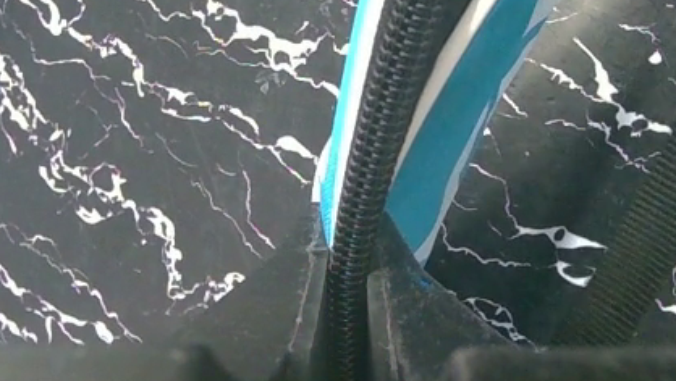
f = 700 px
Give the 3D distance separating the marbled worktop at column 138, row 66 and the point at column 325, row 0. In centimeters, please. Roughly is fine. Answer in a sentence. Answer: A string stretched from the marbled worktop at column 138, row 66 to the point at column 325, row 0 would measure 16 cm.
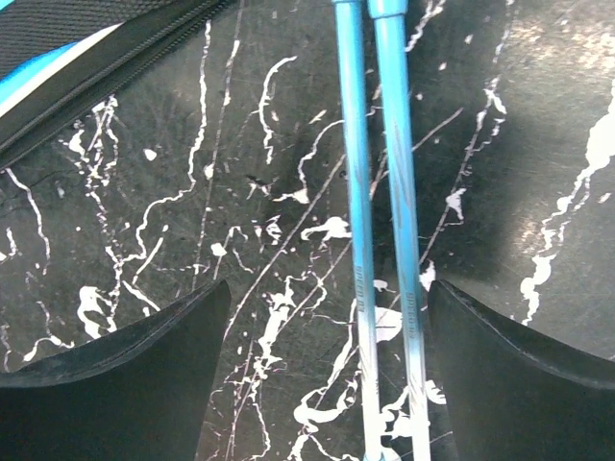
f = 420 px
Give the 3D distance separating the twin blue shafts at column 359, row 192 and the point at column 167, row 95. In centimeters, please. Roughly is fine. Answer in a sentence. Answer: A string stretched from the twin blue shafts at column 359, row 192 to the point at column 167, row 95 would measure 8 cm.
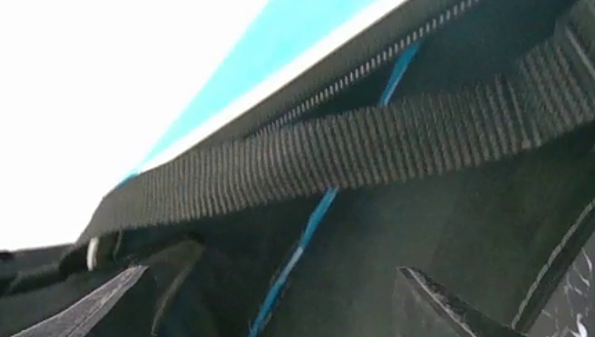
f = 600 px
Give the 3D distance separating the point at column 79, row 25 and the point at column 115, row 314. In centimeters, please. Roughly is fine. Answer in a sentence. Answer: A string stretched from the point at column 79, row 25 to the point at column 115, row 314 would measure 56 cm.
